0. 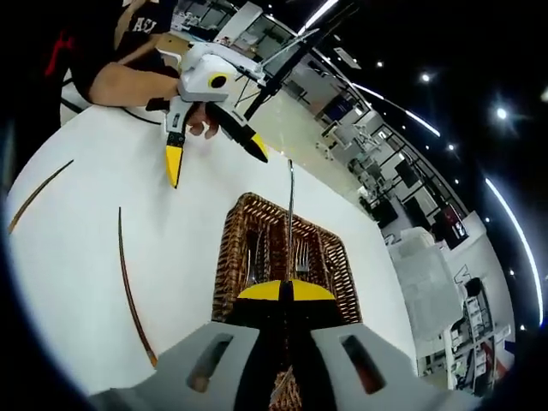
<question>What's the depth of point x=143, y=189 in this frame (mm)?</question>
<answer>about 202 millimetres</answer>
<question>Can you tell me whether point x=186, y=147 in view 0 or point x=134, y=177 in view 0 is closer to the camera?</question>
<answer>point x=134, y=177 in view 0</answer>
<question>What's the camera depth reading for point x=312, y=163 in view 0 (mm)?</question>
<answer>about 3273 millimetres</answer>
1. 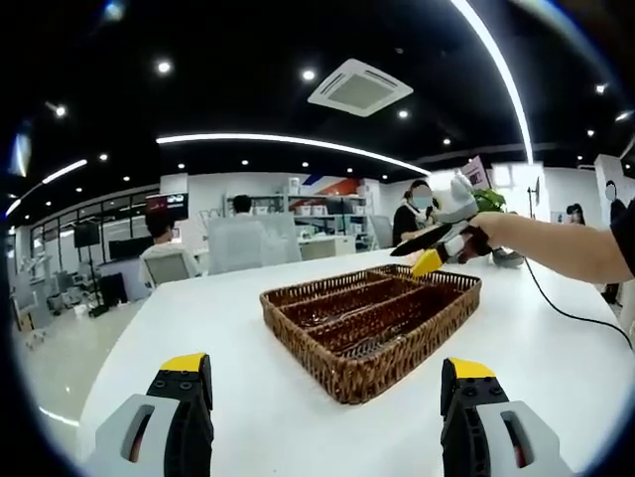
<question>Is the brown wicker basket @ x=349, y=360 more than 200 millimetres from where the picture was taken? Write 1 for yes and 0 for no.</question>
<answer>0</answer>
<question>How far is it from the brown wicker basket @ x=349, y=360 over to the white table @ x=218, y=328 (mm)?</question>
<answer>about 266 millimetres</answer>
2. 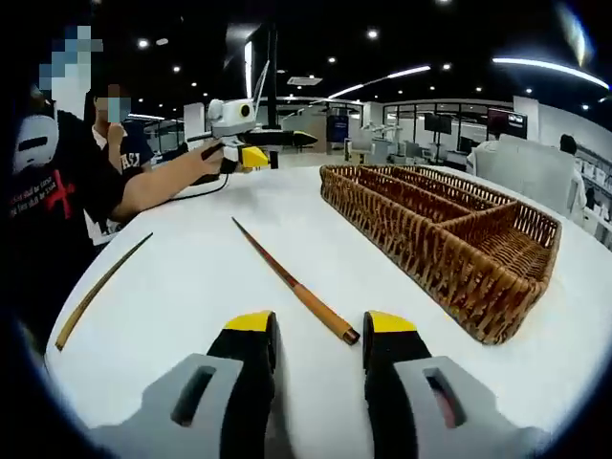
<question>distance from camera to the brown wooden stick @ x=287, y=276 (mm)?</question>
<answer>about 158 millimetres</answer>
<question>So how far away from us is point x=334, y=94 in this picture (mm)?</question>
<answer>about 5285 millimetres</answer>
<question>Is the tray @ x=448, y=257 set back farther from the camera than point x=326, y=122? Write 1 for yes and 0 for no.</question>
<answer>0</answer>
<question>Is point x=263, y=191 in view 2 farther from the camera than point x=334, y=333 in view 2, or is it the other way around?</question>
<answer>point x=263, y=191 in view 2</answer>
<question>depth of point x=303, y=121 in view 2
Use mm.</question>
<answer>about 5555 millimetres</answer>
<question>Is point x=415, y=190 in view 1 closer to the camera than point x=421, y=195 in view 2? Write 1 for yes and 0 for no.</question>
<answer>0</answer>
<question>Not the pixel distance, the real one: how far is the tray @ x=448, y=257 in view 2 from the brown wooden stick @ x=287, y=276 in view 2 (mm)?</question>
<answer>about 122 millimetres</answer>
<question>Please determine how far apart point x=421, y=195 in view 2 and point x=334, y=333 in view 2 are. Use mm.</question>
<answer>about 200 millimetres</answer>
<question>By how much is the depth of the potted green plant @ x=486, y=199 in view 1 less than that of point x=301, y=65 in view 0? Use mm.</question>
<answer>4088 millimetres</answer>
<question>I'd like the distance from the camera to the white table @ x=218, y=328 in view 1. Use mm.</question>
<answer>about 314 millimetres</answer>
